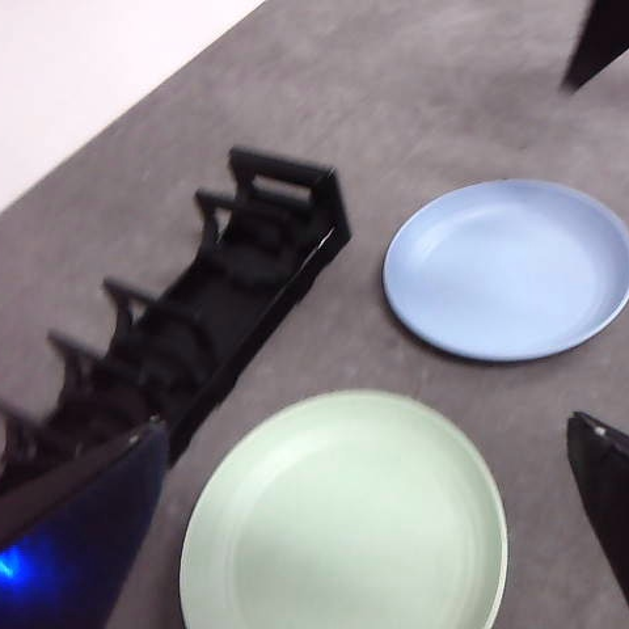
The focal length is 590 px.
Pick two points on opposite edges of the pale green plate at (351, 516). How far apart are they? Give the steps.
Real size ~ 19.7 cm
Edges: (195, 509), (502, 509)
Size in pixels = 502 - 195 = 307 px
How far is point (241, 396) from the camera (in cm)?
47.6
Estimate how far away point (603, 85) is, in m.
0.661
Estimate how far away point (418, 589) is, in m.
0.076
